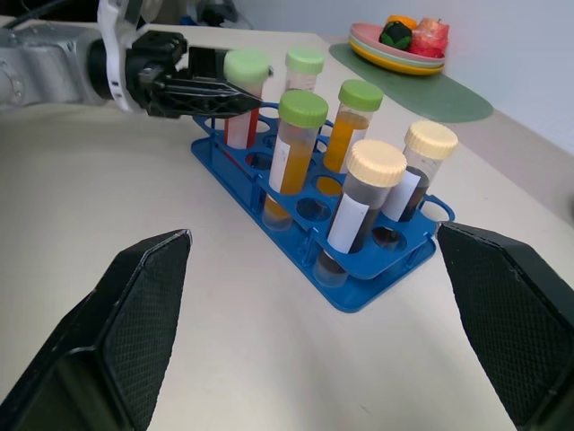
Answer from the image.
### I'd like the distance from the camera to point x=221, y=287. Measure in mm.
261

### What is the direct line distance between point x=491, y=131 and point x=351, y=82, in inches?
16.0

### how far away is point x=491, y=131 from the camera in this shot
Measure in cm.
57.2

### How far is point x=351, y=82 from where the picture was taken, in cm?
28.5

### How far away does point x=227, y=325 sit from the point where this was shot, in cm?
23.9

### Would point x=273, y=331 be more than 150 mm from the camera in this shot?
yes

